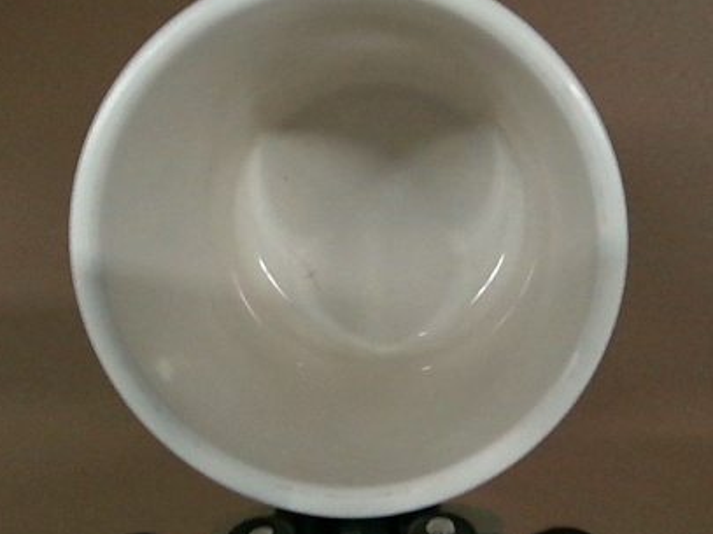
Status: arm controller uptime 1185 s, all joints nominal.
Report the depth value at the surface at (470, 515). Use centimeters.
20.9
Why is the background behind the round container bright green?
The background isn't green; it's brown.
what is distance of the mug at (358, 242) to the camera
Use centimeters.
18.3
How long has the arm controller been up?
The arm controller has been up for 1185 s.
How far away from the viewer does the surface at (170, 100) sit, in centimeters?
13.2
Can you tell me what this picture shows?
It shows the inside of an empty, glossy white round bowl or cup against a plain brown surface, with a bit of dark equipment at the bottom edge.
